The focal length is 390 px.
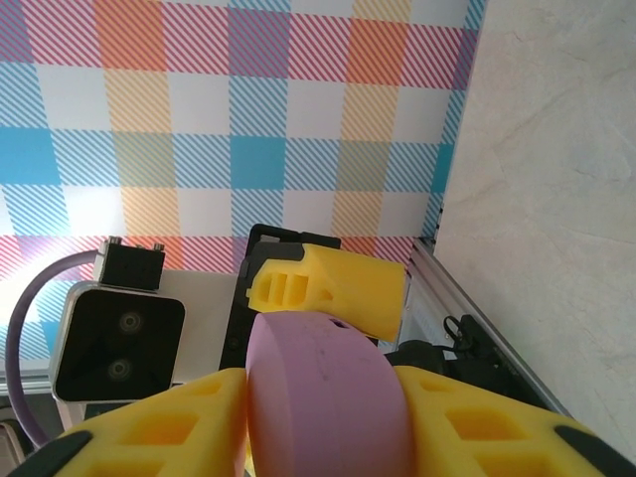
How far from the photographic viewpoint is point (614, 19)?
0.325 meters

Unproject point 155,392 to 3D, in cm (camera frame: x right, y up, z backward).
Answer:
(-6.3, -6.1, -15.5)

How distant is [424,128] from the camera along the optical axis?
25.33 inches

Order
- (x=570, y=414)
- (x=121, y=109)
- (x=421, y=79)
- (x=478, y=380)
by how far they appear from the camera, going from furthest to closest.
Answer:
(x=421, y=79) → (x=121, y=109) → (x=478, y=380) → (x=570, y=414)

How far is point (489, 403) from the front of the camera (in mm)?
70

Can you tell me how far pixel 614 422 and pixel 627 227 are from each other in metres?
0.163

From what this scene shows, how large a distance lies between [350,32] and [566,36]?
0.290 m

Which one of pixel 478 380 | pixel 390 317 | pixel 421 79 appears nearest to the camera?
pixel 390 317

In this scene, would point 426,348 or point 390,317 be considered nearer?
point 390,317

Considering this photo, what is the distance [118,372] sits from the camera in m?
0.150

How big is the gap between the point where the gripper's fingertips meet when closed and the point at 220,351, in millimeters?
94

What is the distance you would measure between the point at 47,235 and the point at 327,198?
465 mm

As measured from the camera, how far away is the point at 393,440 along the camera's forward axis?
6.8 centimetres

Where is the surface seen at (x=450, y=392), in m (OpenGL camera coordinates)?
(0.027, -0.029, -0.075)

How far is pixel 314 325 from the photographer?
3.45 inches

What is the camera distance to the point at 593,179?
34.4 centimetres

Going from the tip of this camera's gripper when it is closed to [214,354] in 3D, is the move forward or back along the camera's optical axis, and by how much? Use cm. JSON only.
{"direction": "forward", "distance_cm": 8.0}

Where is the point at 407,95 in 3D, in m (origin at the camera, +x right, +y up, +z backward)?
(0.150, 0.228, -0.616)

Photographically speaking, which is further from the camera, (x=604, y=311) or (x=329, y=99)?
(x=329, y=99)

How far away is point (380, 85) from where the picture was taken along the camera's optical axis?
1.979 ft

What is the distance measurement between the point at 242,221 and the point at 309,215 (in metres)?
0.114

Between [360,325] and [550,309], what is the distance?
0.367 m

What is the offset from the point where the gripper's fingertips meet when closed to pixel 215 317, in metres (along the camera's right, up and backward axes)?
(-0.046, 0.000, -0.083)

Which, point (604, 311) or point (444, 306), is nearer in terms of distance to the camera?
point (604, 311)

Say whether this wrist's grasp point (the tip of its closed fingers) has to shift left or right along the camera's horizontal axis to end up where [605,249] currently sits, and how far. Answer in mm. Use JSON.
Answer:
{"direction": "right", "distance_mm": 249}

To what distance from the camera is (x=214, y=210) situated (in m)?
0.651

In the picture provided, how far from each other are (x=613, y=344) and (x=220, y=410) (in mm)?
375
